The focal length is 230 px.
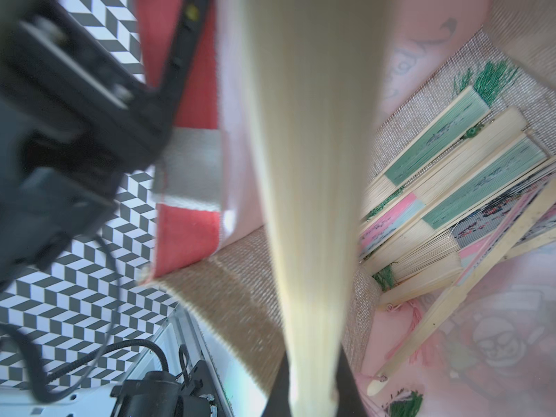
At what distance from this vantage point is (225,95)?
0.108 meters

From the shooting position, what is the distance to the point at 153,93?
0.316ft

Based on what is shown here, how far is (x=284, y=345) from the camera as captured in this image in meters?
0.113

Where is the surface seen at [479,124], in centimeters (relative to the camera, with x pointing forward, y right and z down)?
(19.8, 17.7, -6.9)

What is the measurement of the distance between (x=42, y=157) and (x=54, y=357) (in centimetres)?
65.5

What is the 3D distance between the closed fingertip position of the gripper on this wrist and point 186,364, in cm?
44.9

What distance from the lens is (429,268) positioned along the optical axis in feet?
0.812

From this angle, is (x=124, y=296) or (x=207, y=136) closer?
(x=207, y=136)

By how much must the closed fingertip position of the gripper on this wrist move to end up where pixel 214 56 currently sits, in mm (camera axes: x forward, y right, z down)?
(8, -32, -113)

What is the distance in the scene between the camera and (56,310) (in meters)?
0.487

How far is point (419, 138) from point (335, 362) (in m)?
0.223

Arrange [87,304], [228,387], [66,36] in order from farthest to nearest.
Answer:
[87,304] → [228,387] → [66,36]

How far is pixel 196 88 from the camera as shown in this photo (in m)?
0.104

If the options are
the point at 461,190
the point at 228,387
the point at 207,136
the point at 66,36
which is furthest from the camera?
the point at 228,387

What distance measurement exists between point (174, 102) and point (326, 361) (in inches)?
4.19

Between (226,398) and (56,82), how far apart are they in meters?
0.428

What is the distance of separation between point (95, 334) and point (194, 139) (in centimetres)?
63.6

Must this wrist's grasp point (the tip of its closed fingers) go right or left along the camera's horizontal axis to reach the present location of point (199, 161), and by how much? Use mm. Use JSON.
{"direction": "left", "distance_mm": 42}

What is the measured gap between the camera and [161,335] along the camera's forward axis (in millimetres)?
549

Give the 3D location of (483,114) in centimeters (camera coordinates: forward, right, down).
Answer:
(19.4, 17.7, -7.5)

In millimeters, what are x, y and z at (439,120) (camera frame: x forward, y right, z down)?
(211, 150, -76)

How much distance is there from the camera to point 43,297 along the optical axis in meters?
0.471

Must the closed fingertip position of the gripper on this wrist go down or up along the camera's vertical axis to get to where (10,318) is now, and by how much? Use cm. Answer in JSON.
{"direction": "down", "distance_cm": 13.9}

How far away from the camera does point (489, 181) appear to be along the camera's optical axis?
0.205 metres

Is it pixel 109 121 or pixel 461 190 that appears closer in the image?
pixel 109 121

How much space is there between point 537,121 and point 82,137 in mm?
293

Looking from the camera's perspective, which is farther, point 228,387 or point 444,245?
point 228,387
